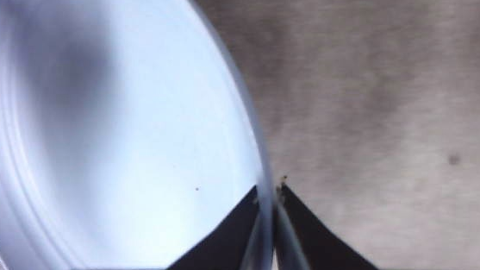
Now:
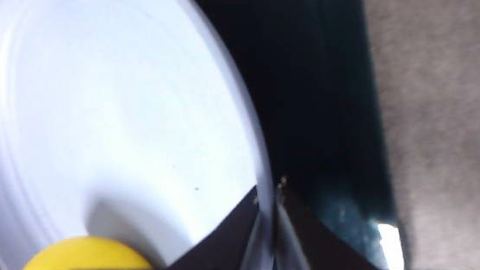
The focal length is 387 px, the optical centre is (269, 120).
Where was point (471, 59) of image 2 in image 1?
out of view
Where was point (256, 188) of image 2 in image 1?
on the gripper
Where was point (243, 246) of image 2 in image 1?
on the gripper
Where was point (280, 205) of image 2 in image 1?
on the gripper
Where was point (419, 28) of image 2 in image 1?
out of view
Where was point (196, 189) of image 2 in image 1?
moved
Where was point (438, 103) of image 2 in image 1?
out of view
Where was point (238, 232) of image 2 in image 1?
on the gripper
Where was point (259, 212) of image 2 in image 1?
on the gripper
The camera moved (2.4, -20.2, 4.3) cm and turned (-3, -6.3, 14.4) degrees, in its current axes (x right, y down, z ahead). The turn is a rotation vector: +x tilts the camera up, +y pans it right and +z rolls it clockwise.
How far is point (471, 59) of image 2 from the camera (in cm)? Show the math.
Same point in image 1: out of view, so can't triangulate
Depth ≈ 11.2 cm
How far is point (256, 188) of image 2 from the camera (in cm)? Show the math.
Same point in image 1: it moves with the camera, so can't triangulate
Depth ≈ 12.3 cm
